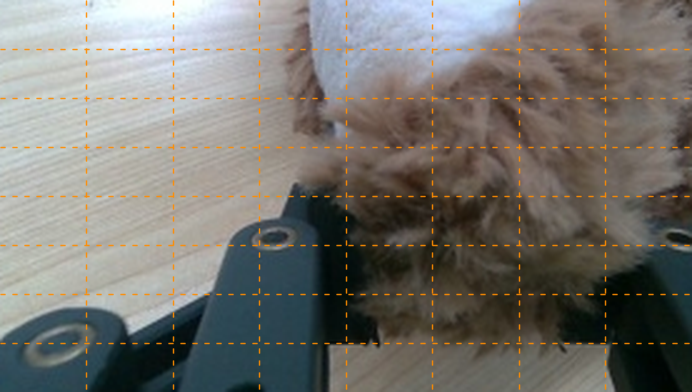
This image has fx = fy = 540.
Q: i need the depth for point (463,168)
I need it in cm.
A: 6.8
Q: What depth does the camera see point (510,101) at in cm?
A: 6.8
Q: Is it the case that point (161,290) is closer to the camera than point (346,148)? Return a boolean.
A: False
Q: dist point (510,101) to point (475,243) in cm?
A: 1.9
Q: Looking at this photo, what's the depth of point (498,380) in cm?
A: 16.2
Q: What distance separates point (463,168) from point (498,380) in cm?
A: 11.5
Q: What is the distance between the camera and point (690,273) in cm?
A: 6.4
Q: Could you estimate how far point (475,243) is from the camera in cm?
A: 7.0
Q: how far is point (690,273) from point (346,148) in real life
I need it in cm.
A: 4.8
